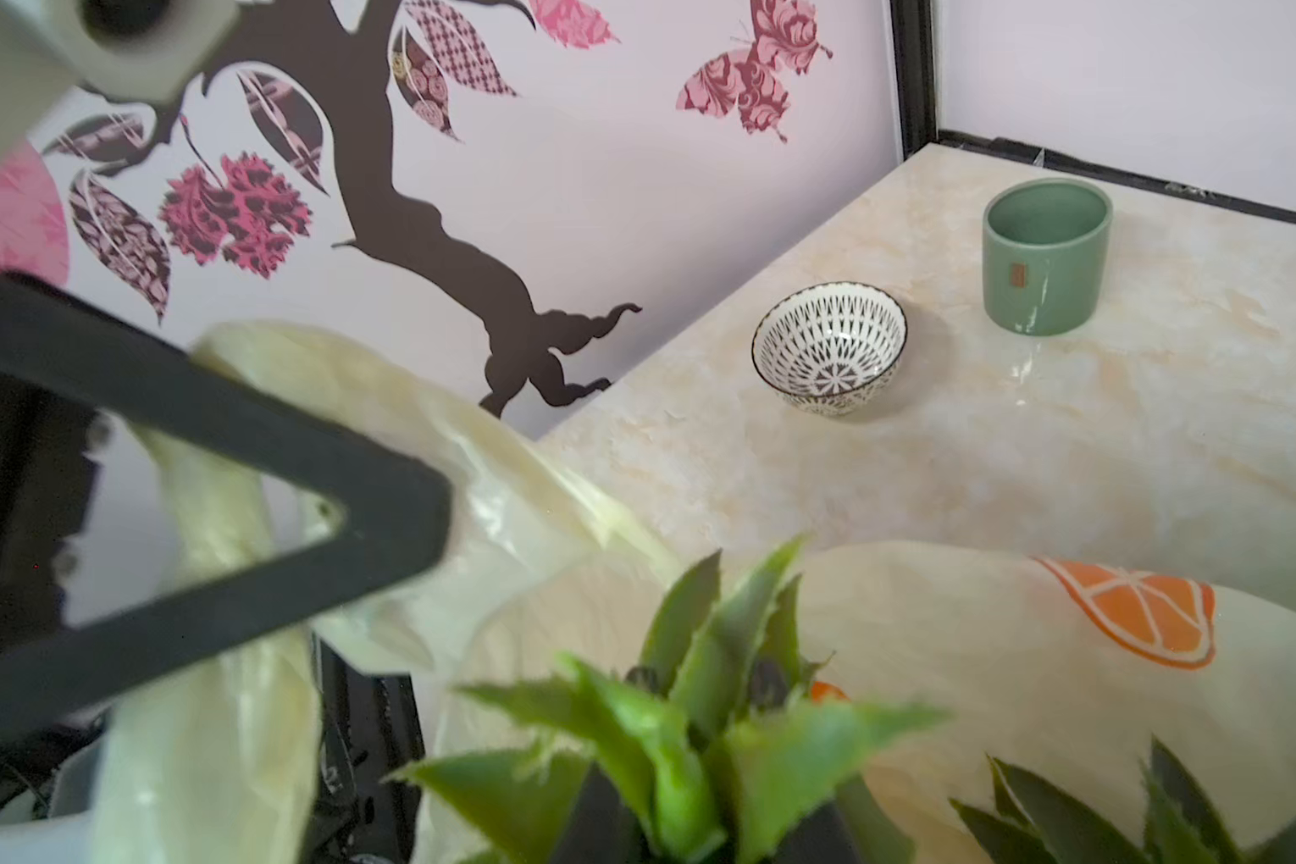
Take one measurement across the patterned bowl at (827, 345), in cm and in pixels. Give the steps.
Physical size ≈ 10.8 cm
Opposite edges: (762, 320), (895, 368)
Apparent size = sqrt((895 - 762)^2 + (368 - 320)^2) = 141 px
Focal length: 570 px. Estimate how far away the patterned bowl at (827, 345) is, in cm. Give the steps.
Distance = focal length * physical size / apparent size = 570 * 10.8 / 141 = 43.7 cm
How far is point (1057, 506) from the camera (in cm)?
34.8
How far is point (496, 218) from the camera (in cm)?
50.2
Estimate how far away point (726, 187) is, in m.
0.605
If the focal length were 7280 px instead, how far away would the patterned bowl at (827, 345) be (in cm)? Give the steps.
Distance = focal length * physical size / apparent size = 7280 * 10.8 / 141 = 557.6 cm
